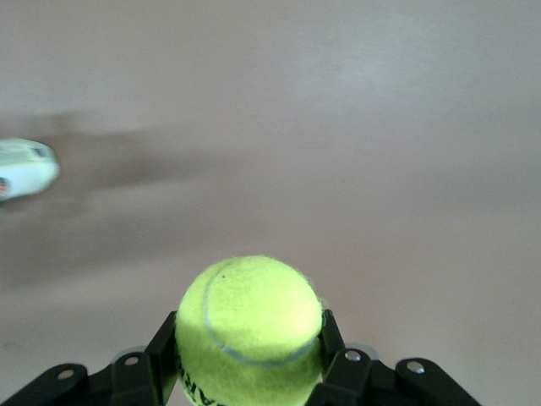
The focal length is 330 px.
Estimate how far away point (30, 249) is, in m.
0.50
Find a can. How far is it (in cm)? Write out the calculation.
Position in the image: (25, 167)
Endpoints: (30, 140), (30, 194)
Size in the image = 194 − 140 = 54 px
Actual size ≈ 6.7 cm
Distance = focal length × actual size ÷ size in the image = 330 × 6.7 ÷ 54 = 40.9 cm
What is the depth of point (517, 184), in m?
0.49
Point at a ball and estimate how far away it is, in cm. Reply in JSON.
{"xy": [248, 326], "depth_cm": 12.4}
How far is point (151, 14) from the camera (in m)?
0.42
